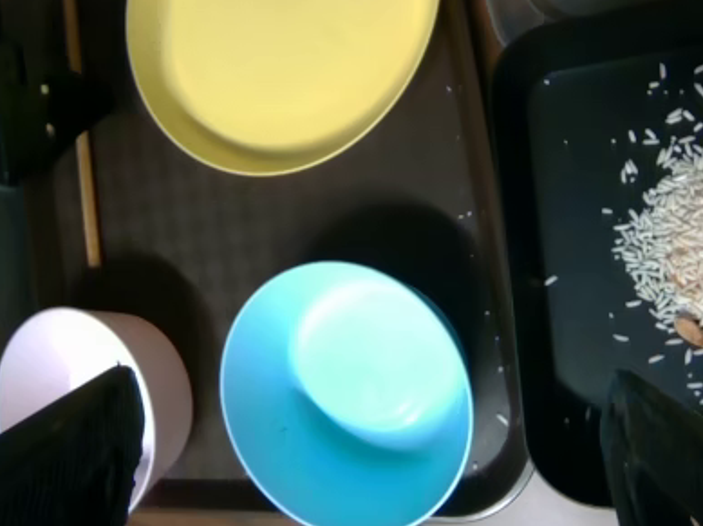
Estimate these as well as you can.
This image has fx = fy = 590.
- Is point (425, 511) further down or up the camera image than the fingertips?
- down
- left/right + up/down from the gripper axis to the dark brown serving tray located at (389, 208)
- right by 1.1 centimetres and down by 5.2 centimetres
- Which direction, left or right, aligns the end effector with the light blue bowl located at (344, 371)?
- left
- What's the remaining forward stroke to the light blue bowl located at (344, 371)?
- roughly 16.3 centimetres
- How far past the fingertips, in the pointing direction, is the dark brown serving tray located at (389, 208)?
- roughly 19.5 centimetres
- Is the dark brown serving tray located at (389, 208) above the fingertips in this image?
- yes
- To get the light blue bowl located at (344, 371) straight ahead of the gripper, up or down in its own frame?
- down
